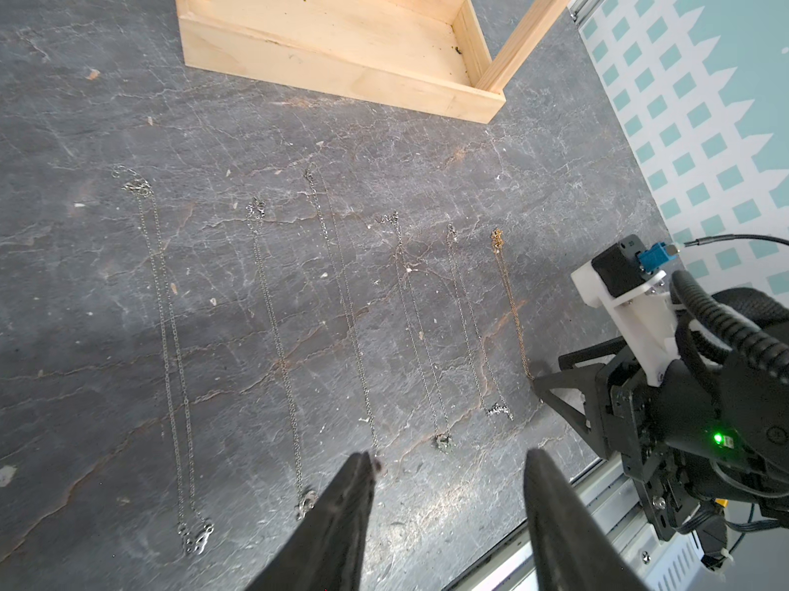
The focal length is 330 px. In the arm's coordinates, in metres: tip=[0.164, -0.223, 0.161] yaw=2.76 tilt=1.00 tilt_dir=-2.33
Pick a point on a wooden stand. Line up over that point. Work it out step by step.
Wooden stand: at (389, 52)
Spot straight below the gripper: (327, 458)
Offset right in the picture ≈ 0.013 m
Offset up in the picture ≈ 0.375 m
Picture right, in the arm's axes = (cos(yaw), sin(yaw)) = (cos(2.76), sin(2.76)) = (-0.928, 0.372)
Picture up, in the arm's axes = (-sin(yaw), cos(yaw)) = (-0.372, -0.928)
Move = offset right × picture right + offset up × picture up = 0.013 × (-0.928, 0.372) + 0.375 × (-0.372, -0.928) = (-0.152, -0.343) m
Target = tip + move = (0.164, -0.223) + (-0.152, -0.343) = (0.012, -0.566) m
Length of the move = √((-0.152)² + (-0.343)²) = 0.375 m
Lined up before the move (within 0.02 m)? 0.375 ≥ 0.02, so no
